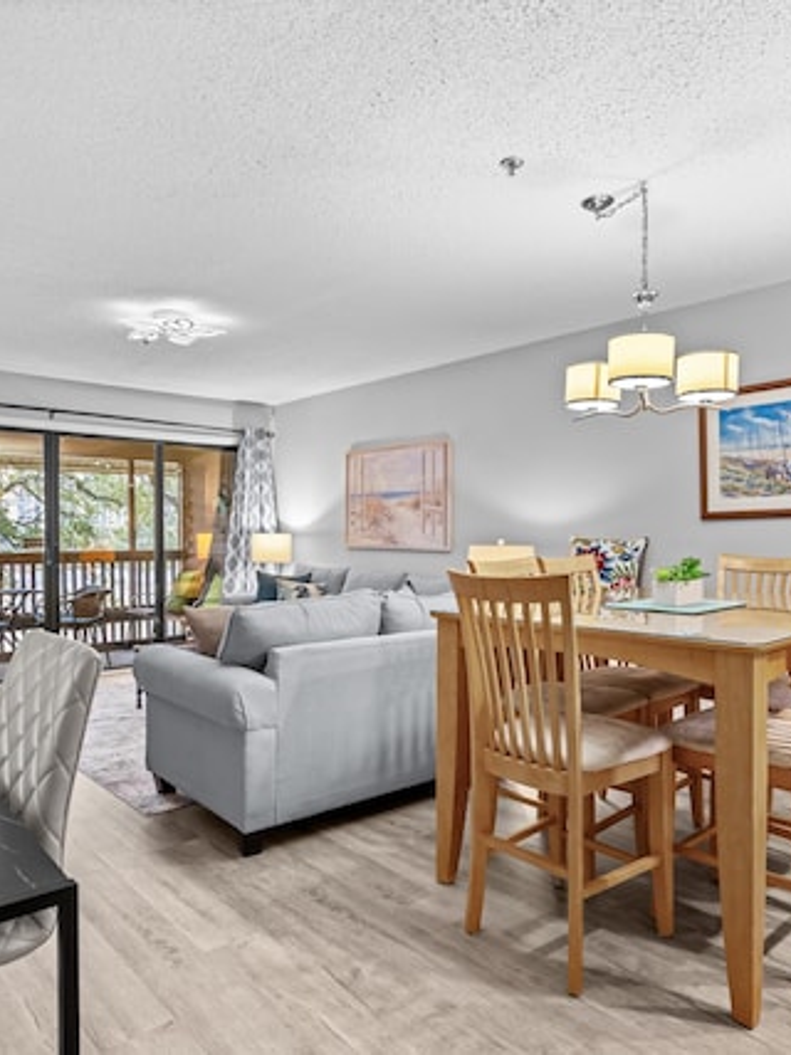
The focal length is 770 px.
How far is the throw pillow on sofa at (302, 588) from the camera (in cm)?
600.0
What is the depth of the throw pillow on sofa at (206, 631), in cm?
350.8
